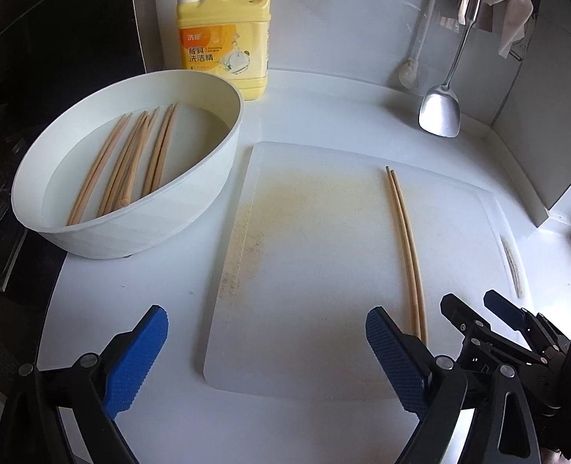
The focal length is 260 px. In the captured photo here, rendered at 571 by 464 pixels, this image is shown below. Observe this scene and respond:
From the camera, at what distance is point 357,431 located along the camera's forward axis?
0.468 feet

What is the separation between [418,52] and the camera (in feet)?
1.104

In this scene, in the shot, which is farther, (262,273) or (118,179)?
(118,179)

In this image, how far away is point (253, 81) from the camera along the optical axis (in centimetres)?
35.5

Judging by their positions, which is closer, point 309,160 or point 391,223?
point 391,223

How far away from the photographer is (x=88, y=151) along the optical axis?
0.856ft

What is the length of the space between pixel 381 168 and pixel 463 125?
1.214 ft

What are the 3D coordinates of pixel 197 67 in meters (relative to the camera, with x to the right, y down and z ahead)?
(-0.129, -0.255, 0.316)

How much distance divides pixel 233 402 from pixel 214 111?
0.333 metres

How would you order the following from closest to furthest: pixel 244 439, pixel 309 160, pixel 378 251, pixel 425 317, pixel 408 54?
pixel 244 439 < pixel 425 317 < pixel 378 251 < pixel 309 160 < pixel 408 54

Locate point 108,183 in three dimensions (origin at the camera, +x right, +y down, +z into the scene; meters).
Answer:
(-0.195, -0.055, 0.230)

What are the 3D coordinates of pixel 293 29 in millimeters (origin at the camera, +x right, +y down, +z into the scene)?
(20, -349, 338)

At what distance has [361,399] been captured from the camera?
15.6cm

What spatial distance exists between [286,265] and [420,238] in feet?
0.482

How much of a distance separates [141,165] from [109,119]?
158 mm

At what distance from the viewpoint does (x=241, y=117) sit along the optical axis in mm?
217

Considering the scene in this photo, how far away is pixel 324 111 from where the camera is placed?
0.387m

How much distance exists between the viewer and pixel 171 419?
0.458 ft

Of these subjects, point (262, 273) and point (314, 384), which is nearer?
point (314, 384)

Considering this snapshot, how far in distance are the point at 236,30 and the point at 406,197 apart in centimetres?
32.1

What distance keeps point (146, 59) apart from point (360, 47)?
37.2cm

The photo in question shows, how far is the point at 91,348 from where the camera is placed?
0.158 metres

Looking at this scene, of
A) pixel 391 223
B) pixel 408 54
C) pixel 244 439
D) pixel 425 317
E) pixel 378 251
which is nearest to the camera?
pixel 244 439
